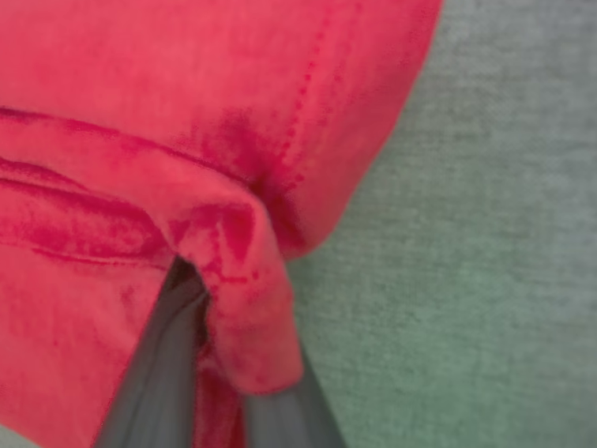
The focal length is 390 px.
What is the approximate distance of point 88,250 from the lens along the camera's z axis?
9.1 centimetres

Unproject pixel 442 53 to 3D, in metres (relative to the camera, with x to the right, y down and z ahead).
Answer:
(0.029, -0.036, 0.086)

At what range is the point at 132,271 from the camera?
90mm

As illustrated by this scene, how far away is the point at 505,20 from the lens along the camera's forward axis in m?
0.084

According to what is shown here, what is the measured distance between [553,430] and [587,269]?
3.6cm

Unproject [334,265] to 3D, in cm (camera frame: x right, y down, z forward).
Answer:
(0.8, 1.0, 9.4)

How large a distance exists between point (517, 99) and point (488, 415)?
6.8 centimetres

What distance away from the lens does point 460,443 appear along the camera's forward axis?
98 millimetres

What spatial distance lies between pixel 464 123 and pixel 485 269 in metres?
0.031

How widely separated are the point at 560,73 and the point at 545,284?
43 mm

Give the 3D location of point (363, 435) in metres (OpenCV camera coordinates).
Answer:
(0.015, 0.051, 0.099)

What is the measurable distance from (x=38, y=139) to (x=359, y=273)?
0.083m

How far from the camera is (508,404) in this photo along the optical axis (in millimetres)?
95

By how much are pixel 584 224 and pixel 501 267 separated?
0.017 meters

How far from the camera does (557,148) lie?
0.286 feet

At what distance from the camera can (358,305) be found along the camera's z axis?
0.312ft

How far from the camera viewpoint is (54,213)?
0.090 meters

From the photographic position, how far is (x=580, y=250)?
0.295ft
